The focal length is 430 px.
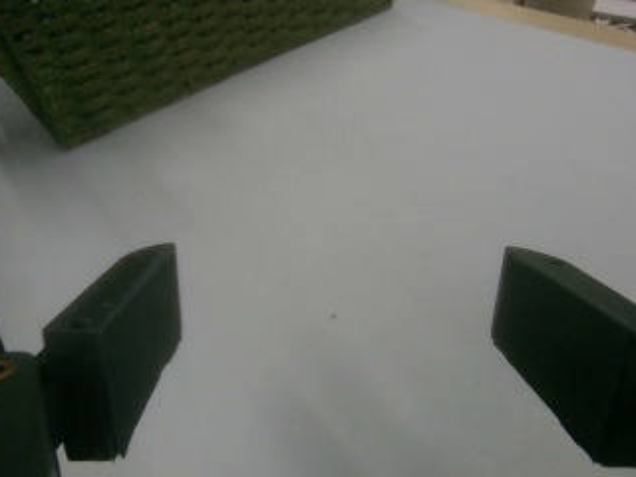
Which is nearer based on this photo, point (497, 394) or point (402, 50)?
point (497, 394)

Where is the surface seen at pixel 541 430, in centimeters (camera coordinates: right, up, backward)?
(8.7, -7.5, -17.1)

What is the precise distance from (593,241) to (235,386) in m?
0.198

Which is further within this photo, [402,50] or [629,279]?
[402,50]

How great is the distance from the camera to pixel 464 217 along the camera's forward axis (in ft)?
0.828

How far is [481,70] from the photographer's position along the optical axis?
0.370 m

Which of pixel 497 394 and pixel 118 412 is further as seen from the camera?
pixel 497 394

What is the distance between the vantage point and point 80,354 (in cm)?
6.3

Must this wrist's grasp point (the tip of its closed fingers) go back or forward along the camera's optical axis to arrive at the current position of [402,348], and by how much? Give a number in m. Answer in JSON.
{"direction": "forward", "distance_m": 0.085}

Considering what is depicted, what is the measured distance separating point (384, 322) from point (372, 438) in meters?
0.054

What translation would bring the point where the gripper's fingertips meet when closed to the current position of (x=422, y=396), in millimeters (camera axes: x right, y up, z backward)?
(40, -60, -70)

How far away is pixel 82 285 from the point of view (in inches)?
9.05

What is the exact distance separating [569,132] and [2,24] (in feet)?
1.222

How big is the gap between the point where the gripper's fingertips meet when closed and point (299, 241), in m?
0.133

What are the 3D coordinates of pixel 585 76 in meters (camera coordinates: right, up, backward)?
(0.212, 0.129, -0.352)

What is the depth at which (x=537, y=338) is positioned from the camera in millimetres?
85

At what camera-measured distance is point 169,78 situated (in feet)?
1.132

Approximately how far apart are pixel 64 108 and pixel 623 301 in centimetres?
34.1

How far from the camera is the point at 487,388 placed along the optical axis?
18.4 cm

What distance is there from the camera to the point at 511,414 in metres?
0.176

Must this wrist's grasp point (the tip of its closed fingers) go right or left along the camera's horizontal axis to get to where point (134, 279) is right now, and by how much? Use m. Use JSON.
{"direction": "left", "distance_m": 0.037}

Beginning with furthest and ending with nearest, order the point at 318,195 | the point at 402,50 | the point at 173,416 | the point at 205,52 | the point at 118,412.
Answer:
1. the point at 402,50
2. the point at 205,52
3. the point at 318,195
4. the point at 173,416
5. the point at 118,412

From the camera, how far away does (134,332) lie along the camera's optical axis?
74mm

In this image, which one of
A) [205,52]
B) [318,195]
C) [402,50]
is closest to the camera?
[318,195]

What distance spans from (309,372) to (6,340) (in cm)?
15.3

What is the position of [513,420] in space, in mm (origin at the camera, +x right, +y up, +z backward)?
(77, -72, -174)

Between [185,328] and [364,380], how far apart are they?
0.293 ft
